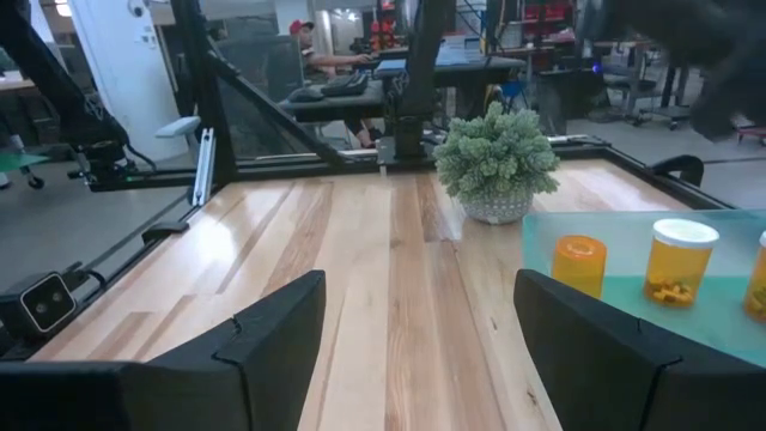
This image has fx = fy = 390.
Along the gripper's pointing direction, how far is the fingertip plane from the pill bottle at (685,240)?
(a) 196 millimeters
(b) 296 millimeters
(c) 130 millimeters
a
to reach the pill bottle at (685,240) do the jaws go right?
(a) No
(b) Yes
b
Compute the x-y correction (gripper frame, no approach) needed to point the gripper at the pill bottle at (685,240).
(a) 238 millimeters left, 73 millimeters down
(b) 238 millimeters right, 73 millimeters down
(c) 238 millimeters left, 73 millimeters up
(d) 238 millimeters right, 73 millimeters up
b
